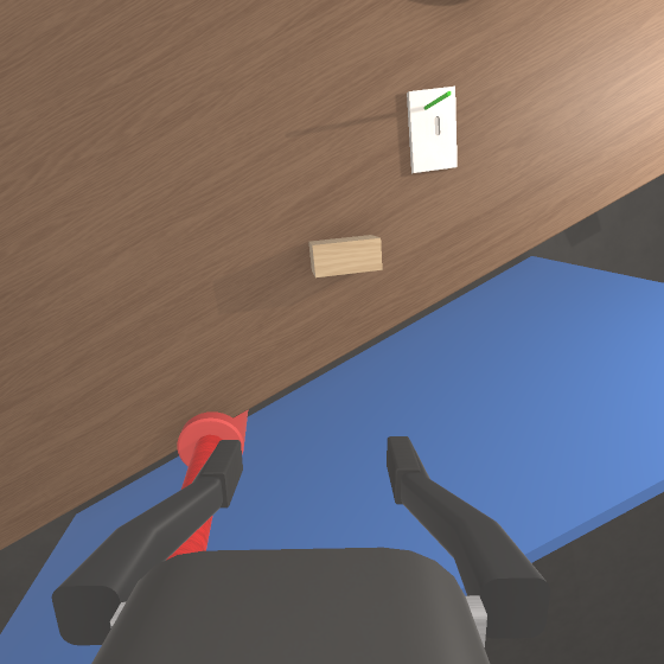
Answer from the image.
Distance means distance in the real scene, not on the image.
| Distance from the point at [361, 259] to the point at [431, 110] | 7.6 inches |
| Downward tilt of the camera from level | 70° |
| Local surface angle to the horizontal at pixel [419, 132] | 0° |
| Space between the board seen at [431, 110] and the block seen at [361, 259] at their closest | 3.5 inches |
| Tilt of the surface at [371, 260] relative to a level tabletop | 0° |
